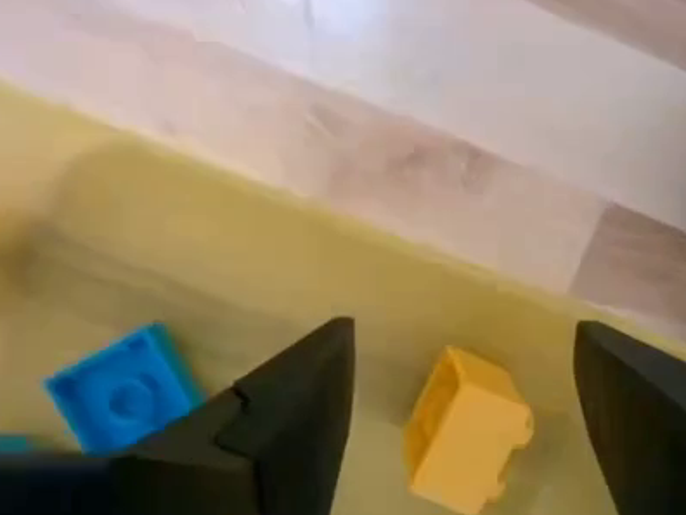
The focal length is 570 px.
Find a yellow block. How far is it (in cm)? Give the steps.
Location: (470, 425)
Edge pixels: (434, 500), (499, 368)
Size in the image = sqrt((499 - 434)^2 + (500 - 368)^2) = 147 px
Actual size: about 3.8 cm
Depth = focal length * actual size / size in the image = 570 * 3.8 / 147 = 14.7 cm
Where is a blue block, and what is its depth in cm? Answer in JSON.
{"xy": [127, 391], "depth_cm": 15.2}
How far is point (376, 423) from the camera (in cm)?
17.4
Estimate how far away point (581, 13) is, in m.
0.163
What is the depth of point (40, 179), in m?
0.160
